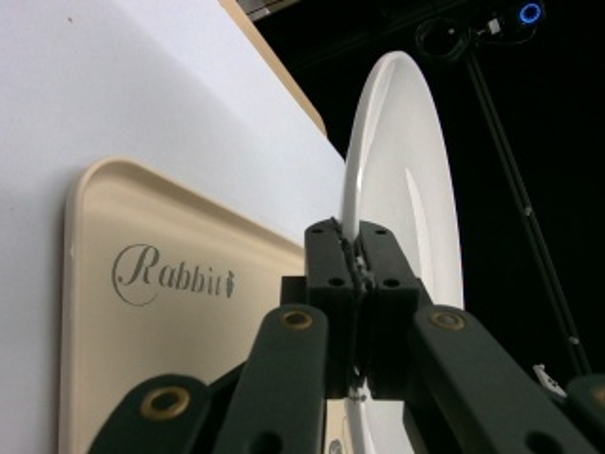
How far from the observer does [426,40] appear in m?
1.189

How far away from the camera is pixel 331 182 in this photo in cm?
62.5

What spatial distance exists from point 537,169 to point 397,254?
1213 mm

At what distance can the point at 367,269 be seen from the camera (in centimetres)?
9.4

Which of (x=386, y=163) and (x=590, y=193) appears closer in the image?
(x=386, y=163)

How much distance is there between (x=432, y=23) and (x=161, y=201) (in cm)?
115.6

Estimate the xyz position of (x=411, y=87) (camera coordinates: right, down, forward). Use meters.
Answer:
(0.058, -0.074, 0.216)

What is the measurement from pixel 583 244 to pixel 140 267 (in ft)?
3.906

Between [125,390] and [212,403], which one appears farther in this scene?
[125,390]

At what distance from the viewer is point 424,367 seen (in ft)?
0.216

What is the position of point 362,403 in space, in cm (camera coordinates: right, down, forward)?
(1.3, 4.0, 9.1)

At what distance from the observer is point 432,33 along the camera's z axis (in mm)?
1169

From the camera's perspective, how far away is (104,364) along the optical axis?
0.171m

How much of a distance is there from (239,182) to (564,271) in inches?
42.01

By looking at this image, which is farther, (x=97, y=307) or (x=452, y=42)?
(x=452, y=42)

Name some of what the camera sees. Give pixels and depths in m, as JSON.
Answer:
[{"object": "tray", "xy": [101, 377], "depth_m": 0.168}, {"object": "plate", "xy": [403, 171], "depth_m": 0.230}]

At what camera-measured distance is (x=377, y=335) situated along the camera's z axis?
85 millimetres

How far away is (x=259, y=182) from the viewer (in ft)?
1.225
